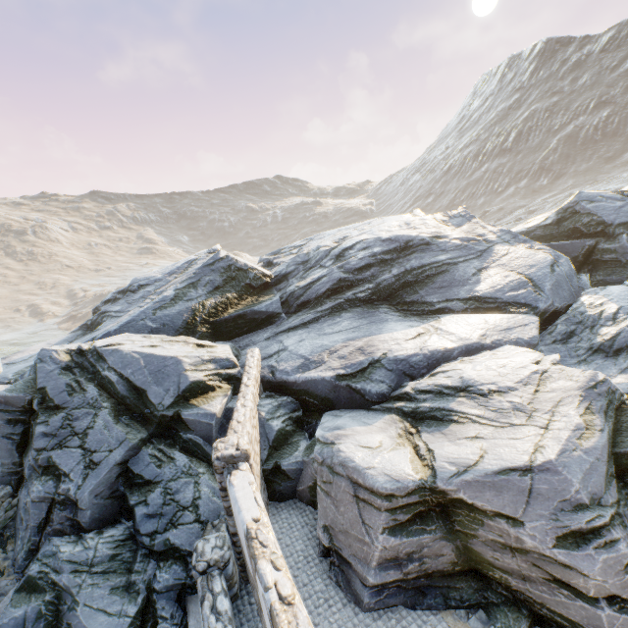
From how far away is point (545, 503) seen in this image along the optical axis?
508 centimetres

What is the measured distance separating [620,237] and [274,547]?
2029 centimetres

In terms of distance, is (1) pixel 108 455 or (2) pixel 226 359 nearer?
(1) pixel 108 455

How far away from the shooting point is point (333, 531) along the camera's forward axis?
22.9 feet

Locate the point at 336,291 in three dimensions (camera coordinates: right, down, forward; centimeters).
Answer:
(104, -104, 1482)

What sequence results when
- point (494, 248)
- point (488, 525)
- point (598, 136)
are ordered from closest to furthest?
point (488, 525), point (494, 248), point (598, 136)

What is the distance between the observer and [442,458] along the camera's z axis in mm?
6301

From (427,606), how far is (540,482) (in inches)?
130

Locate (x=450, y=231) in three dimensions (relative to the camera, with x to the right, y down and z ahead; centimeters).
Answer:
(751, -455, 1723)

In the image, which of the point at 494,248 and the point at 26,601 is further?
the point at 494,248

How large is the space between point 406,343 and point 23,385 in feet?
39.4

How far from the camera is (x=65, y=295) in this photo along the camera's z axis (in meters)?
77.9

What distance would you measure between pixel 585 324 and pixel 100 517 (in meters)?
16.4

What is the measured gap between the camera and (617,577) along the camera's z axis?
4.58 meters

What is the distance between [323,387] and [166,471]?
15.7ft

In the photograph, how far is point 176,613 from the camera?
6.62 m

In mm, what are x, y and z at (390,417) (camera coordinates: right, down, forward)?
(2064, 2810, 8523)

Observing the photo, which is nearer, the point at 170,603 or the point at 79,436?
the point at 170,603

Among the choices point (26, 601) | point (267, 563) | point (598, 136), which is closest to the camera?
point (267, 563)

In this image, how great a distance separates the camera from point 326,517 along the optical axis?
7.16m

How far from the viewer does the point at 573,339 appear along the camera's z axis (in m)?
11.7

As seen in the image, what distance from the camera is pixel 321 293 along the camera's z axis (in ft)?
48.6

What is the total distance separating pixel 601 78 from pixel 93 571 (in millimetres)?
109282
